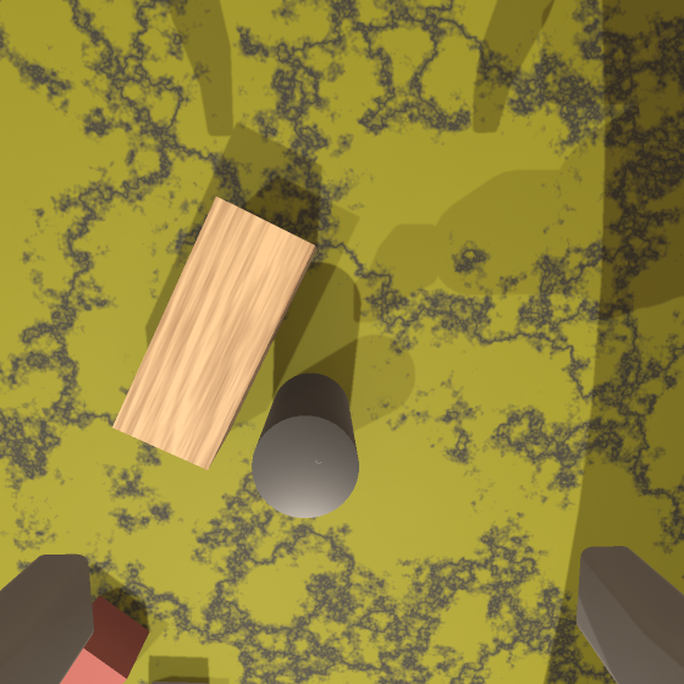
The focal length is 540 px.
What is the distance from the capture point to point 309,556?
281 mm

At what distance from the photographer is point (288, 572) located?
281 millimetres

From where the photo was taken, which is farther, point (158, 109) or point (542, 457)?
point (542, 457)

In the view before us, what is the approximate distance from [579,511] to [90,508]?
253 millimetres

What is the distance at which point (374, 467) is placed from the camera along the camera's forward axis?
0.901ft

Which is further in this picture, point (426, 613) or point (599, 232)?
point (426, 613)

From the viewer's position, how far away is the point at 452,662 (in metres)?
0.292

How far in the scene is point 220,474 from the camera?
0.894 ft

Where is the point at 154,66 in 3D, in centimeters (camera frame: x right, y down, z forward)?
(-8.5, -12.5, 24.4)

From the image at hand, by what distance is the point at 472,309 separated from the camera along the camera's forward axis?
26.5 cm

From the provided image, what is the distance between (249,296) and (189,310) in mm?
24

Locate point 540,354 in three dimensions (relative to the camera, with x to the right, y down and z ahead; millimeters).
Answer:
(100, 6, 269)

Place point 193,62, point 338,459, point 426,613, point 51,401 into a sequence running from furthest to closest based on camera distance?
1. point 426,613
2. point 51,401
3. point 193,62
4. point 338,459

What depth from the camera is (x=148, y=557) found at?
27.8 cm

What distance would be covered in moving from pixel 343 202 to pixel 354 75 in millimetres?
57

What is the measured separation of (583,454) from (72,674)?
0.270 meters

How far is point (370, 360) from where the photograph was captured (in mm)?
267
